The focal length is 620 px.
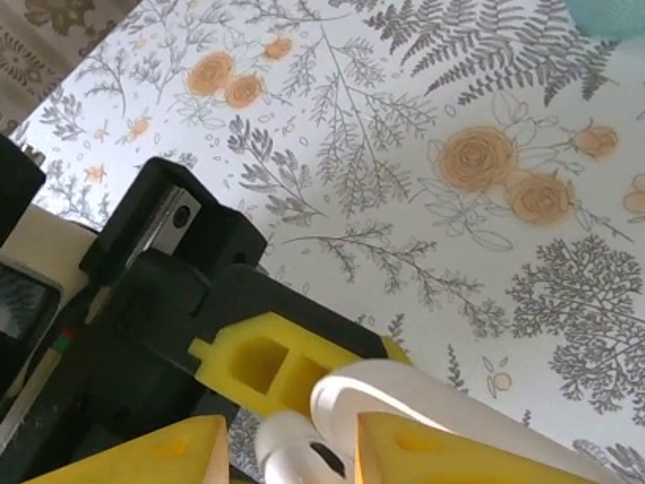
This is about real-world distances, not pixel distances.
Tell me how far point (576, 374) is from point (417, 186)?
0.123m

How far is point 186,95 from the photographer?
1.465 feet

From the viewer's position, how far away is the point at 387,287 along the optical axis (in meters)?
0.317

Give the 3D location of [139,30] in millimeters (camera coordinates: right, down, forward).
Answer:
(-157, -181, 511)

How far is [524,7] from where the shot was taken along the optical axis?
0.358 metres

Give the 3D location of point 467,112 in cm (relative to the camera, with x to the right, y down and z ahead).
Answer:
(8.0, -7.2, 34.2)

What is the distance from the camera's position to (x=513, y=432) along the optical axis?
3.86 inches

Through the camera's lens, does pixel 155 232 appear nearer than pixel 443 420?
No

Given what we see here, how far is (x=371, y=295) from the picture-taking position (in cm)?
31.9

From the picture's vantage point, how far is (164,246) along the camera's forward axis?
0.151m

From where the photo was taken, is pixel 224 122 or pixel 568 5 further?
pixel 224 122

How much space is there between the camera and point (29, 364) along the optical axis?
0.451 feet

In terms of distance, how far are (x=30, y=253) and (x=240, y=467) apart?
20.7cm

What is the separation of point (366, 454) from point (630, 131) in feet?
0.896

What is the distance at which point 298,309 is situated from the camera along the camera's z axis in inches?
5.07

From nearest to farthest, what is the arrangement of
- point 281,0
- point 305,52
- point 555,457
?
point 555,457 < point 305,52 < point 281,0

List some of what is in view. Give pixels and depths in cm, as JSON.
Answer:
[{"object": "glossy white earbud", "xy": [308, 481], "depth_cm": 11.5}]

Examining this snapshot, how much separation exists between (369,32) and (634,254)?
21.6cm
